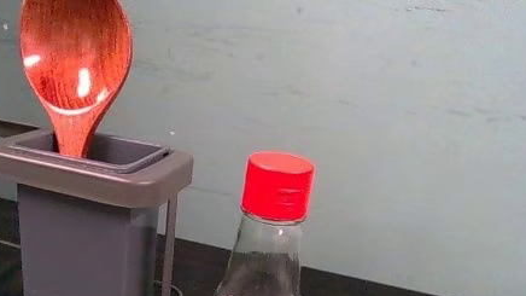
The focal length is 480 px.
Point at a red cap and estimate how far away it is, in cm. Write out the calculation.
Location: (279, 176)
Opposite edges: (246, 181), (310, 192)
Apparent size = √((310 - 246)² + (192 - 181)²) = 65 px
True size ≈ 2.7 cm
Depth = focal length × true size / apparent size = 480 × 2.7 / 65 = 19.9 cm
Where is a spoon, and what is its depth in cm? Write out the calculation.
Location: (75, 28)
Opposite edges: (29, 82), (130, 37)
Apparent size = √((130 - 29)² + (82 - 37)²) = 111 px
True size ≈ 5.7 cm
Depth = focal length × true size / apparent size = 480 × 5.7 / 111 = 24.6 cm
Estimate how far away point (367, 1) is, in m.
0.651
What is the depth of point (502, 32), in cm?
61.4
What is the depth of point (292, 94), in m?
0.728
